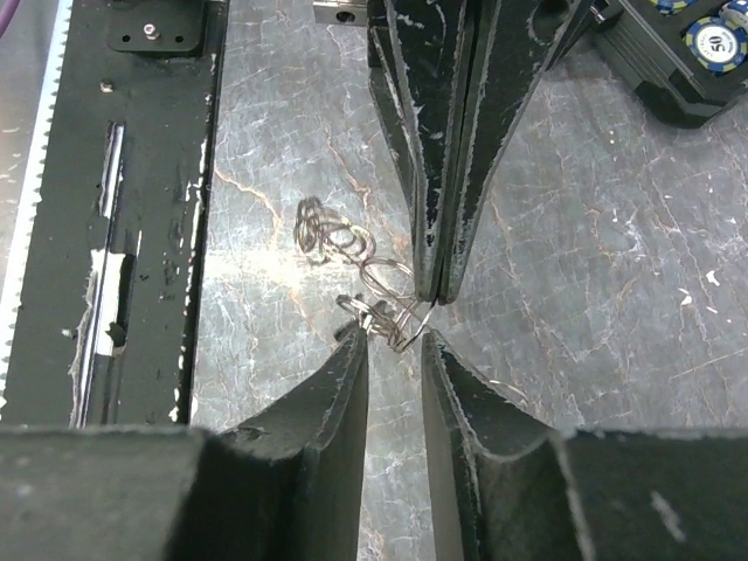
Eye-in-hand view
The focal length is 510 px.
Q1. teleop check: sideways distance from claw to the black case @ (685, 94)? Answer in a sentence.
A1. With respect to the gripper tips, the lateral displacement of the black case @ (685, 94) is 185 millimeters to the right.

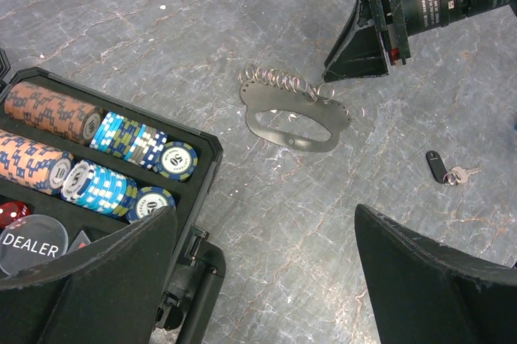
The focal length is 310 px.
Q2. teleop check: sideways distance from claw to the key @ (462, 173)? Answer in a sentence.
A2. With respect to the gripper tips, the lateral displacement of the key @ (462, 173) is 275 millimeters to the right.

